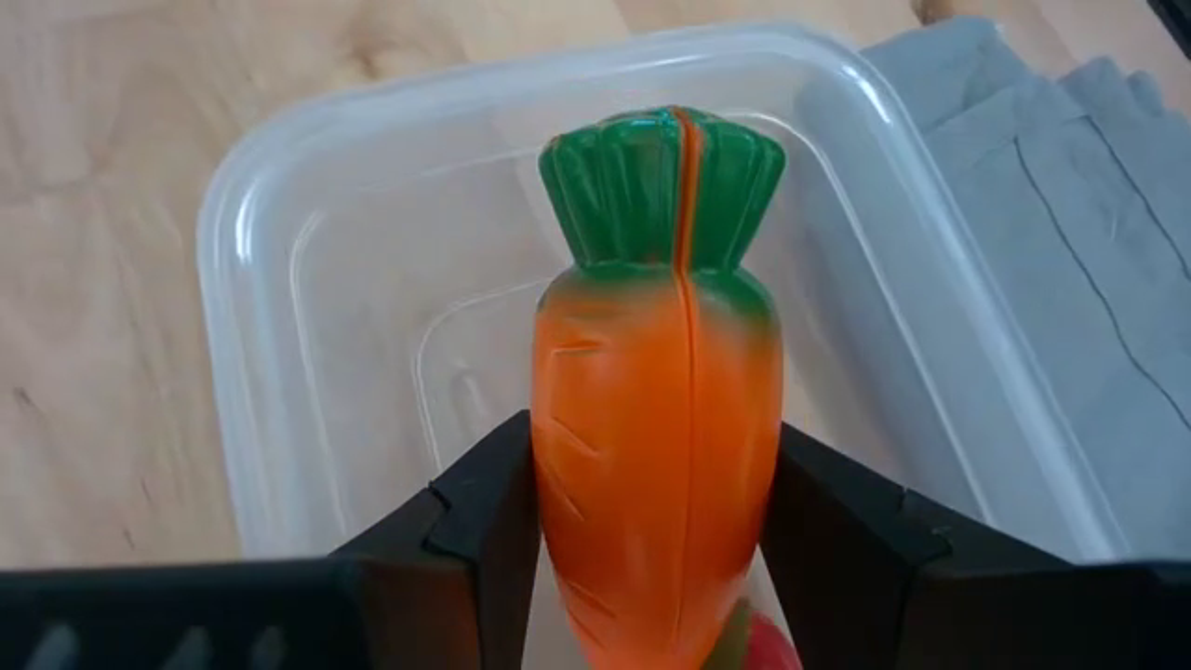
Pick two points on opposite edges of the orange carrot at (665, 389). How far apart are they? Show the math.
Physical span ≈ 3.5 cm
Opposite edges: (534, 393), (783, 386)
Span in pixels = √((783 − 534)² + (393 − 386)²) = 249 px
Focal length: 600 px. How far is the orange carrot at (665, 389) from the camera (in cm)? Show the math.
Depth = focal length × physical span / span in pixels = 600 × 3.5 / 249 = 8.4 cm
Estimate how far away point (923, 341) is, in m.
0.146
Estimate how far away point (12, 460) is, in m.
0.121
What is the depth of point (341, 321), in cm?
13.7
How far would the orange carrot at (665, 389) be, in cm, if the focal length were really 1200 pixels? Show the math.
Depth = focal length × physical span / span in pixels = 1200 × 3.5 / 249 = 16.9 cm
